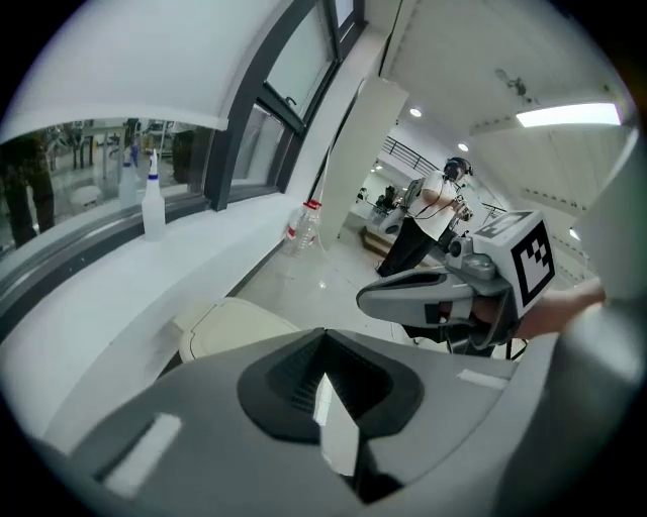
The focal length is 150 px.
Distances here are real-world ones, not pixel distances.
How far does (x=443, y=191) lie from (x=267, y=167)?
1603mm

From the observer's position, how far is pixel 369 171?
1312 millimetres

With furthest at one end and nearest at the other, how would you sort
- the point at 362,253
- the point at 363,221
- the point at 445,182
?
1. the point at 363,221
2. the point at 362,253
3. the point at 445,182

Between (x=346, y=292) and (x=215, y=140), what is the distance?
131.4cm

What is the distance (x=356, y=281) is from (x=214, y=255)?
48.24 inches

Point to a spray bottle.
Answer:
(154,208)

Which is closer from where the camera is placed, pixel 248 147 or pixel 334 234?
pixel 248 147

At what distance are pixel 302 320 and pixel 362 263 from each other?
1.191 meters

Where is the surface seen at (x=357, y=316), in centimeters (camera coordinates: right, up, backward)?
(25.0, -44.4, -105.9)

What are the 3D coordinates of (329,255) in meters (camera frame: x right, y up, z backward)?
(0.063, 0.001, -1.639)

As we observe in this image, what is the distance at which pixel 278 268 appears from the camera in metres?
1.139

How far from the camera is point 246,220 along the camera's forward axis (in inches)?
29.75

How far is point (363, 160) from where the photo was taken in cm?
127.2

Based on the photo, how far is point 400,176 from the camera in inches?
226.38

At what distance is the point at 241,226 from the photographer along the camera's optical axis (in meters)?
0.688

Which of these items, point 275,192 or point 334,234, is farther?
point 334,234

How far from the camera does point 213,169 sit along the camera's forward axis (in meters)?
0.599

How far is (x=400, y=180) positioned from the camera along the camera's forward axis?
19.120ft
